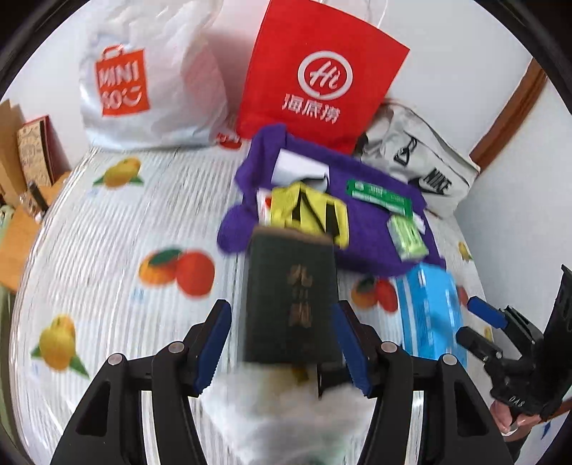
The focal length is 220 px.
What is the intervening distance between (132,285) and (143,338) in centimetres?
5.6

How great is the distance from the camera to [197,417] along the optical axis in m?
0.142

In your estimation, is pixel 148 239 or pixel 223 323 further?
pixel 148 239

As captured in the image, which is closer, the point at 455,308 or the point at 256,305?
the point at 256,305

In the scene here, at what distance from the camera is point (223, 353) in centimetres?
18.3

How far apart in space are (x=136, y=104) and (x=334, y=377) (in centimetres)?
37.3

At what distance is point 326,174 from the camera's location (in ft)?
1.018

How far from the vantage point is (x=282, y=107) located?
0.300 m

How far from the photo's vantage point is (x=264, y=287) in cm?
16.4

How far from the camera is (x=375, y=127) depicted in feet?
1.178

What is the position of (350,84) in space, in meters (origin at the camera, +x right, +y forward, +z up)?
(0.107, 0.262, 0.256)

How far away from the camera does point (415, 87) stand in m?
0.336

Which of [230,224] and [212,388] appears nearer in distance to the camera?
[212,388]

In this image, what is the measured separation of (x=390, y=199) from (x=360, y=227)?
0.313 feet

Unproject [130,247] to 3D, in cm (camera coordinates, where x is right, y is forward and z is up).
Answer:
(-16.7, 20.1, 0.1)

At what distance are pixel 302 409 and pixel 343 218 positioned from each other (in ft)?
0.714

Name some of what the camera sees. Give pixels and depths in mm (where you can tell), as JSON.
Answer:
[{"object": "white plastic shopping bag", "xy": [143, 82]}, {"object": "white box", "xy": [297, 168], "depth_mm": 293}, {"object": "purple towel", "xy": [368, 229], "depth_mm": 321}, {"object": "green tissue pack", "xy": [408, 236], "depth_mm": 311}, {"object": "red paper bag", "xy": [322, 75], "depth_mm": 250}, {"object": "yellow-and-black pouch", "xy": [307, 211], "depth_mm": 260}]

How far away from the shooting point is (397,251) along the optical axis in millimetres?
316
